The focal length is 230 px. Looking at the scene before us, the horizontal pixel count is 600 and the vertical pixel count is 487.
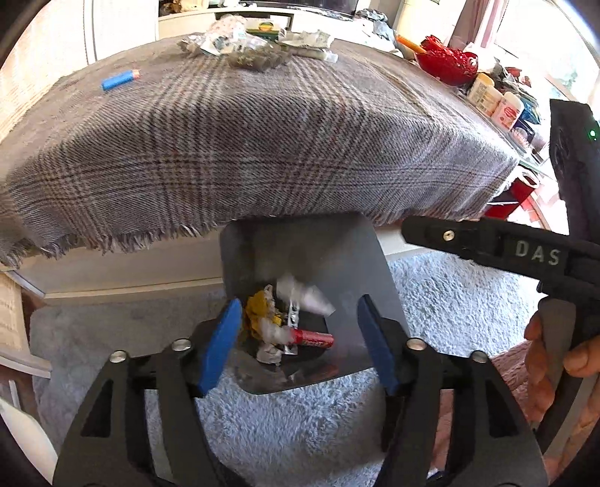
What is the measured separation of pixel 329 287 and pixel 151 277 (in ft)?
1.042

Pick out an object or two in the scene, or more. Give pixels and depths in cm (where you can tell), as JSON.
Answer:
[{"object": "red wrapper", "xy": [311, 339], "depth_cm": 21.0}, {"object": "shaggy pale rug", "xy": [450, 292], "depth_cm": 54.0}, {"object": "red bowl", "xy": [446, 64]}, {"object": "blurred white plastic wad", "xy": [304, 296], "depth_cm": 23.6}, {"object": "plaid-covered table", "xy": [263, 142], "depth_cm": 16.2}, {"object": "yellow wrapper", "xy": [259, 315], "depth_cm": 21.3}]

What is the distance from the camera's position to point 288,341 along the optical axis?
206 mm

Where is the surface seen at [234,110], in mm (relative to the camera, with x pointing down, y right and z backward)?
(-89, -45, -134)

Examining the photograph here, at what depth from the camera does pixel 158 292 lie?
0.380m

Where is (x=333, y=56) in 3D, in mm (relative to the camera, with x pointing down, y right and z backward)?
(-244, 43, -230)

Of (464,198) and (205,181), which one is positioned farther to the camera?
(464,198)

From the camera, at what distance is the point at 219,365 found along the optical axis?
80 millimetres

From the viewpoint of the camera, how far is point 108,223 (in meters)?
0.173

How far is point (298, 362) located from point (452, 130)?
291 millimetres

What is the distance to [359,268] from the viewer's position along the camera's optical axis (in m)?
0.263

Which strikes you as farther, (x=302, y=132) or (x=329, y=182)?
(x=329, y=182)

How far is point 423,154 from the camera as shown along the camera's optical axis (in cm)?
21.0

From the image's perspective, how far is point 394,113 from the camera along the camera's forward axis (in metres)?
0.169

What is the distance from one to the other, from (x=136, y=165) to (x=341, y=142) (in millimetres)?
168

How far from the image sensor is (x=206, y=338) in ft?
0.269

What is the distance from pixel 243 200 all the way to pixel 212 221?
4.7 cm
